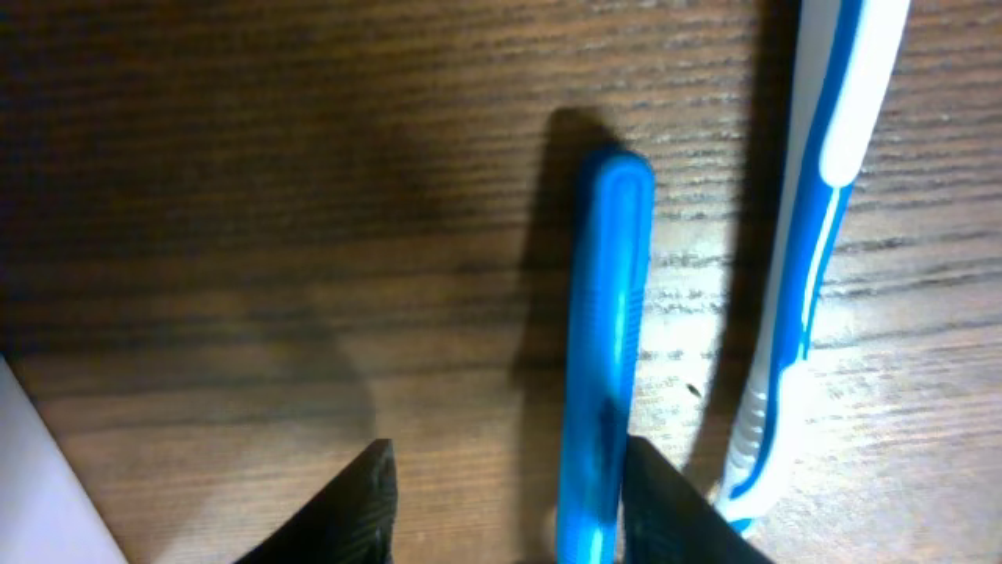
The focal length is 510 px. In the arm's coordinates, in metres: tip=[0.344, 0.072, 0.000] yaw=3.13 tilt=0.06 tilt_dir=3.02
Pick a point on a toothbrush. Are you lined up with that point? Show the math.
Toothbrush: pixel (617, 177)
Going straight down, the gripper lands at: (492, 426)
Error right in the image ≈ 0.017 m
Error up in the image ≈ 0.054 m
Image right, in the arm's axes = (cos(yaw), sin(yaw)) = (cos(3.13), sin(3.13)) = (-1.000, 0.012)
Image up, in the arm's axes = (-sin(yaw), cos(yaw)) = (-0.012, -1.000)
Move = error right · image right + error up · image up = 0.017 · (-1.000, 0.012) + 0.054 · (-0.012, -1.000) = (-0.018, -0.054) m
New position = tip + move = (0.344, 0.072) + (-0.018, -0.054) = (0.326, 0.018) m
Distance to move = √((-0.018)² + (-0.054)²) = 0.057 m
Lined up (within 0.02 m)? 0.057 ≥ 0.02, so no
